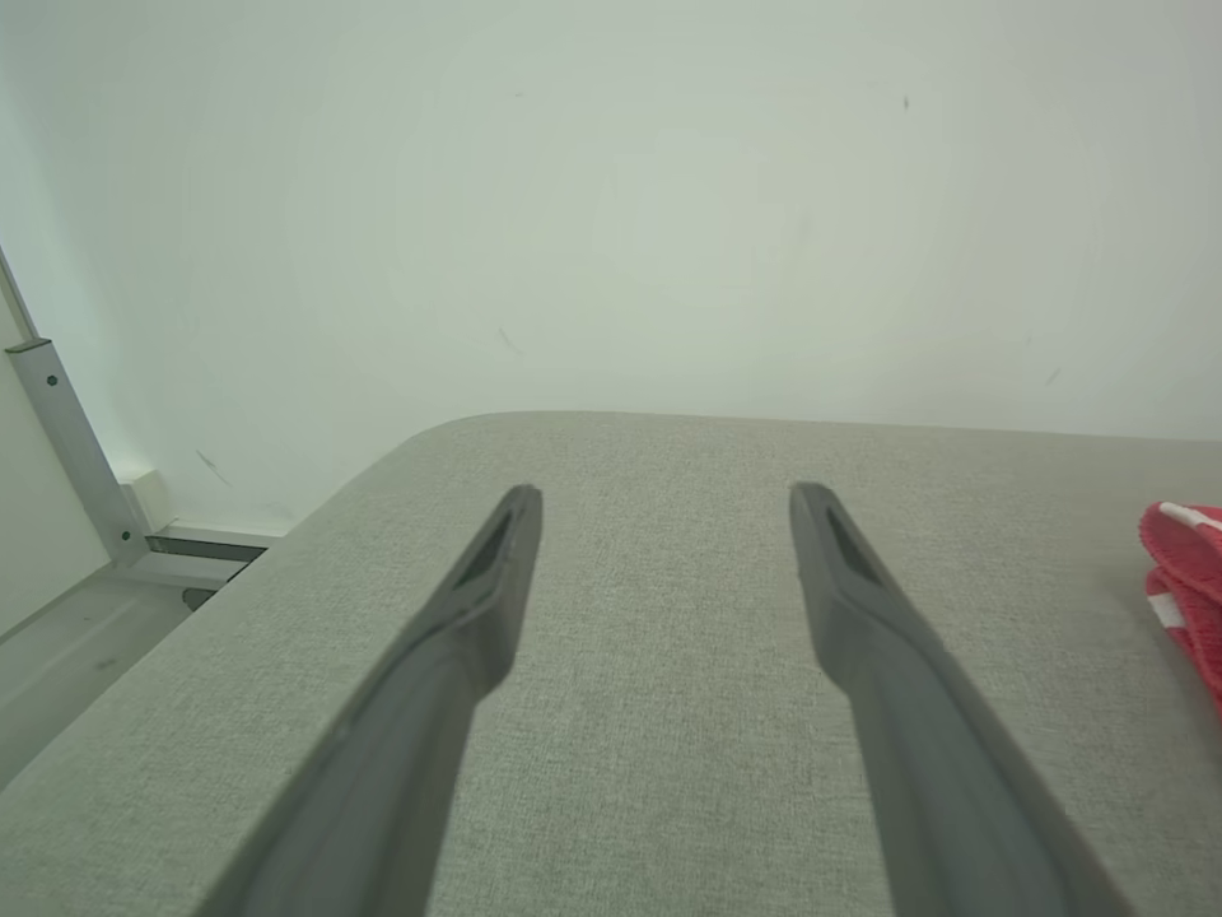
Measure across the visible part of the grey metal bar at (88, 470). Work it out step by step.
Actual size ≈ 33.6 cm
Edge pixels: (26, 342), (133, 563)
Size in pixels = √((133 - 26)² + (563 - 342)²) = 246 px
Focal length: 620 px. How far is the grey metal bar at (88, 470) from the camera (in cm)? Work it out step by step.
Depth = focal length × actual size / size in pixels = 620 × 33.6 / 246 = 84.7 cm
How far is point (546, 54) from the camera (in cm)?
58.6
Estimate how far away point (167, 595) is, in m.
0.910
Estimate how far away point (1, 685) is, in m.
0.726
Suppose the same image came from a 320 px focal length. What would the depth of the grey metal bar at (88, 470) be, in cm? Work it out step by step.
Depth = focal length × actual size / size in pixels = 320 × 33.6 / 246 = 43.7 cm
